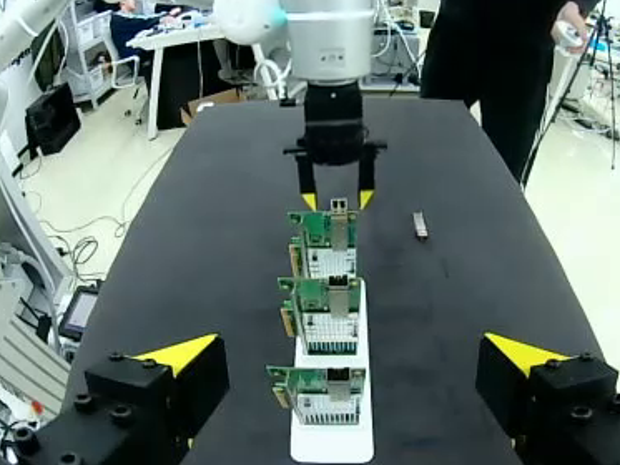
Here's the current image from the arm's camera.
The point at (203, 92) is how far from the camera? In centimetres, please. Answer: The camera sees the point at (203, 92) at a depth of 228.6 cm.
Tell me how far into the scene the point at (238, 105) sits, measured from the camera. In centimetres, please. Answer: From the lens, the point at (238, 105) is about 83.0 cm away.
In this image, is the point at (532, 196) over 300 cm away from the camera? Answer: no
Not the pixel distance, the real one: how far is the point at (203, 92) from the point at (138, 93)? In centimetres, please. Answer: Taking depth into account, the point at (203, 92) and the point at (138, 93) are 96.3 cm apart.
